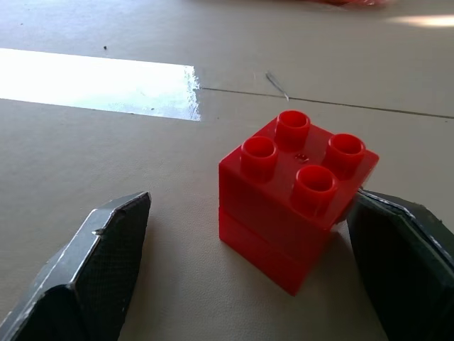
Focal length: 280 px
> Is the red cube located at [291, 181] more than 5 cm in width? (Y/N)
N
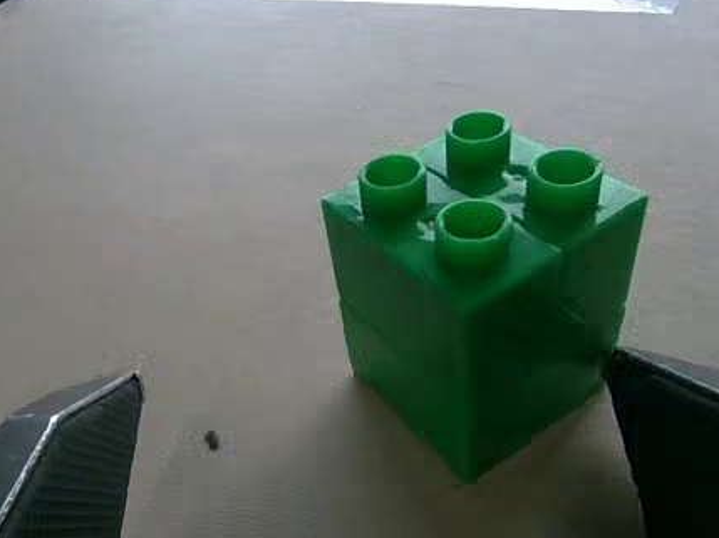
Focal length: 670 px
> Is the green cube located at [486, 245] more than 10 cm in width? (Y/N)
N
